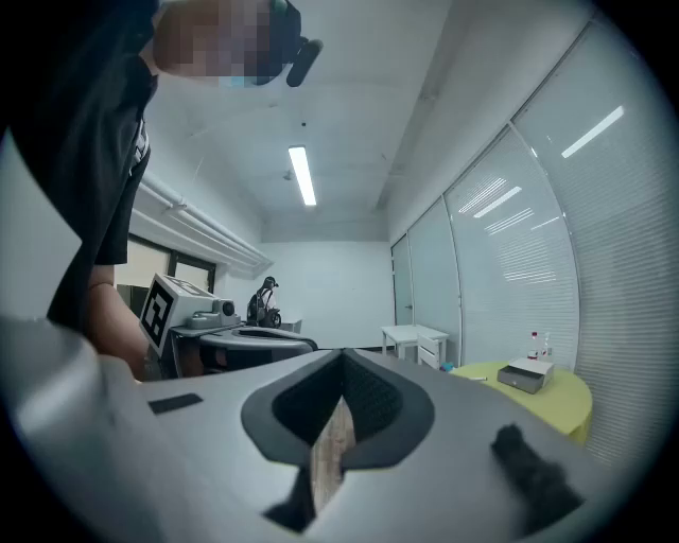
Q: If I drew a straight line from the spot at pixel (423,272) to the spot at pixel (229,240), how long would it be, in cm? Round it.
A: 297cm
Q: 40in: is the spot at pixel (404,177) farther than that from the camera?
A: yes
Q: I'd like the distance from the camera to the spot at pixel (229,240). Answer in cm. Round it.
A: Somewhere near 213cm.
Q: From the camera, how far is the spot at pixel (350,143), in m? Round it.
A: About 2.12m from the camera.
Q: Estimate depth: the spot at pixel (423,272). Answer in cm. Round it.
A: It's roughly 224cm from the lens.
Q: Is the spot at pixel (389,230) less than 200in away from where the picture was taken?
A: yes
